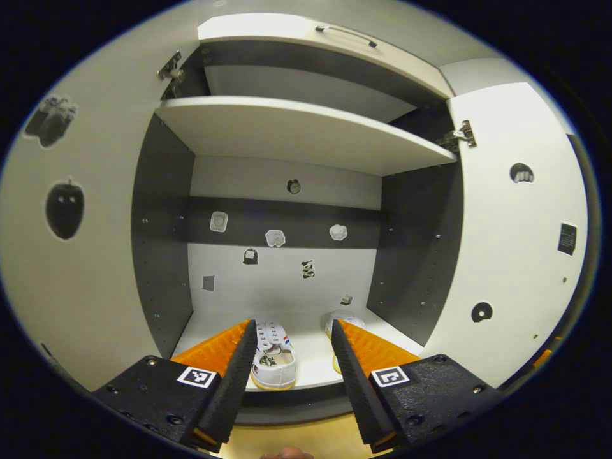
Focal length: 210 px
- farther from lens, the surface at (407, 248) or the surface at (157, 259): the surface at (407, 248)
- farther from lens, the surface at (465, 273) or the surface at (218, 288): the surface at (218, 288)
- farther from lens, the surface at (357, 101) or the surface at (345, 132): the surface at (357, 101)
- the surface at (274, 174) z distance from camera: 45.4 cm
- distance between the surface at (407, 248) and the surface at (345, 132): 32.0 cm
